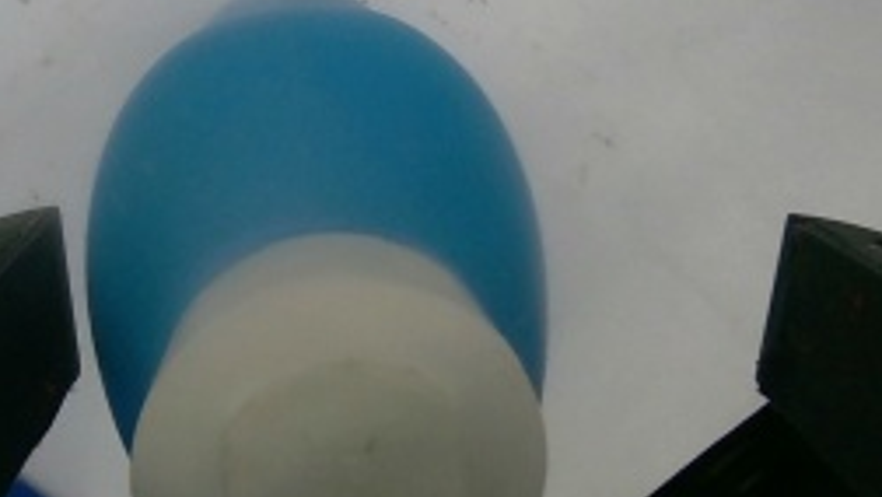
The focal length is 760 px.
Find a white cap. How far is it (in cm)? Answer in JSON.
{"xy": [341, 435], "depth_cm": 4.8}
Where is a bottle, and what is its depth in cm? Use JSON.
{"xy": [316, 281], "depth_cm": 5.9}
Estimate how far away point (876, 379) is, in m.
0.08
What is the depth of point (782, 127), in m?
0.25
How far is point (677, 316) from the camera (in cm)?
26.3
